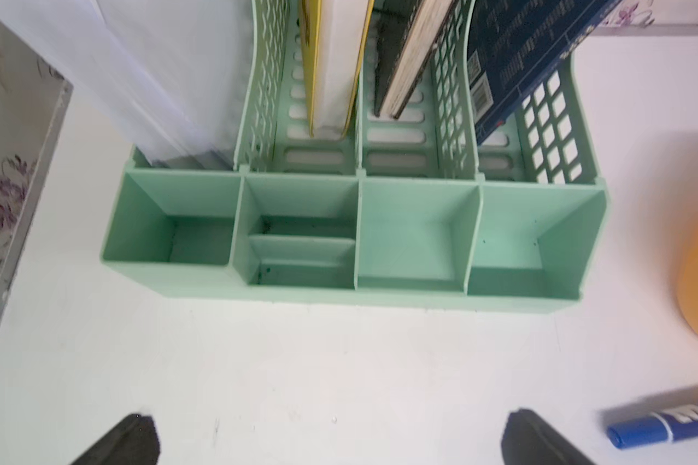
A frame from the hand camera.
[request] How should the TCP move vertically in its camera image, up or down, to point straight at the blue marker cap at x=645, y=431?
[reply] down
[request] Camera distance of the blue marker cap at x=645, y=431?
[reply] 257mm
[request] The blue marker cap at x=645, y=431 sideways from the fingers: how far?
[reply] right 219mm
